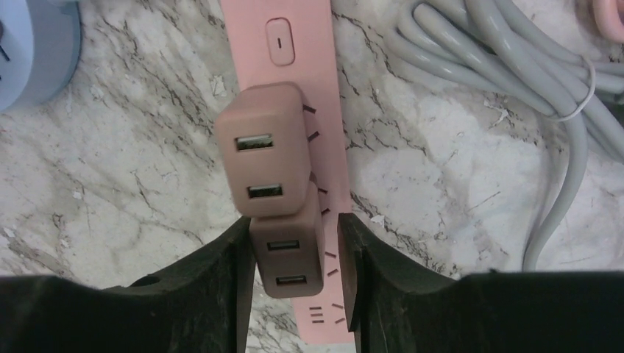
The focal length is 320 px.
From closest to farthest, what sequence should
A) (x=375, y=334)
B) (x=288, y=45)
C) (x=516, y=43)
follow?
1. (x=375, y=334)
2. (x=516, y=43)
3. (x=288, y=45)

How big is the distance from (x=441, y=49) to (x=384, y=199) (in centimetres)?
9.5

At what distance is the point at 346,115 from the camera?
0.172 m

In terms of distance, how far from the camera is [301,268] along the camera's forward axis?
12.6 centimetres

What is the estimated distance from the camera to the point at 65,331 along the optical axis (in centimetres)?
3.3

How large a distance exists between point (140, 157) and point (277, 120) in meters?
0.128

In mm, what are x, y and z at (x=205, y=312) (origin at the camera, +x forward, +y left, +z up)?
(65, 22, -27)

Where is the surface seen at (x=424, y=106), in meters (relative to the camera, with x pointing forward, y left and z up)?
(0.168, -0.058, 0.038)

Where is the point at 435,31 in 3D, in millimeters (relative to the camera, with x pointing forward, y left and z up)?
(121, -46, 56)

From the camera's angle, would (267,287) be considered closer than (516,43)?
No

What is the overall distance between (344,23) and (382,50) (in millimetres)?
23

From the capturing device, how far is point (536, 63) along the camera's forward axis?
11.7cm

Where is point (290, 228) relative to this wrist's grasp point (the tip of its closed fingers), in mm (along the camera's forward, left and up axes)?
(-32, 2, 0)

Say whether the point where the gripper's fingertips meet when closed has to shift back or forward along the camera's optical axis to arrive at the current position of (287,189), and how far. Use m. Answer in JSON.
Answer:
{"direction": "back", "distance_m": 0.039}

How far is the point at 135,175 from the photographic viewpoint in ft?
0.640

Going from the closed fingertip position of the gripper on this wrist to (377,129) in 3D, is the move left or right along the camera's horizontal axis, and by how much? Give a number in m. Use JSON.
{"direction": "right", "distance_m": 0.042}

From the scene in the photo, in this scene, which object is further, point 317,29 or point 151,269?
point 151,269

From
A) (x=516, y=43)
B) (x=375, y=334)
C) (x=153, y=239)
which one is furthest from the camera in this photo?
(x=153, y=239)

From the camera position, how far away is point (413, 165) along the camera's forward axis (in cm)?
18.4

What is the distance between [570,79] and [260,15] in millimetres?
126

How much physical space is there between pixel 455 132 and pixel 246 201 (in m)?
0.123

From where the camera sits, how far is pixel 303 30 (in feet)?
0.423

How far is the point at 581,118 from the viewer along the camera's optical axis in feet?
0.451

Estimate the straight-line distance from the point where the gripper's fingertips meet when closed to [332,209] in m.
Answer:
0.024

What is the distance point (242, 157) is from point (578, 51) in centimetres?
16.7

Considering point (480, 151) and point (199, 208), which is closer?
point (480, 151)

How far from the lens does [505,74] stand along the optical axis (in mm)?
122
